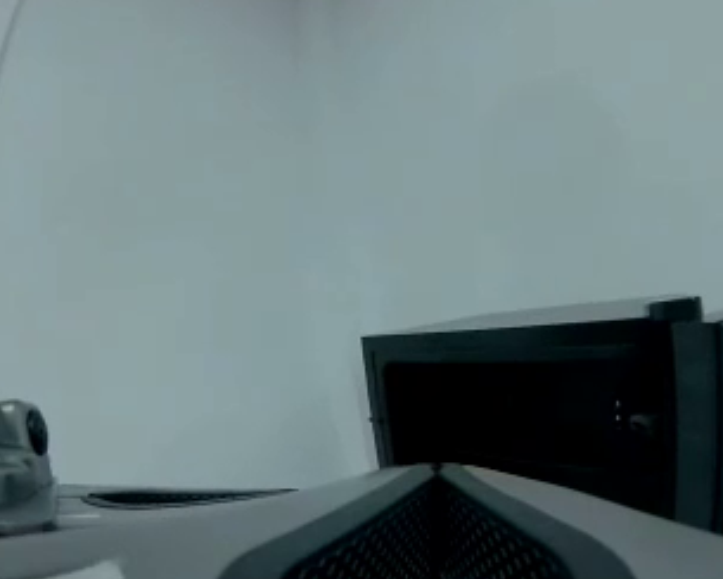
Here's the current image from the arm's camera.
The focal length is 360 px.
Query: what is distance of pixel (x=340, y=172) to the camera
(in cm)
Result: 107.3
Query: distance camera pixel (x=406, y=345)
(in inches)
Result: 16.4
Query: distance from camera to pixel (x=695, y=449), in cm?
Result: 16.5
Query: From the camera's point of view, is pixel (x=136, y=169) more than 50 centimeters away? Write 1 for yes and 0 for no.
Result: 1
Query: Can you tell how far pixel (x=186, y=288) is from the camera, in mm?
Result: 929
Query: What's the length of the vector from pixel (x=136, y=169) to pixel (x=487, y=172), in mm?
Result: 880
